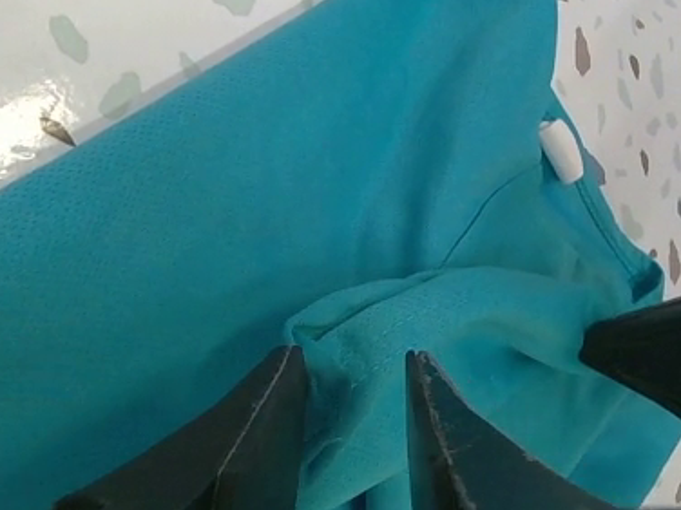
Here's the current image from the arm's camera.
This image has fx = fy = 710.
### Compute the depth of the surface at (533, 436) in camera coordinates. [inches] A rough figure will do.
10

### What depth does the camera see the surface at (629, 277) at? [inches] A rough figure will do.
12

### How far is the surface at (529, 340) from where the picture was taken? [inches] A rough figure will do.
9

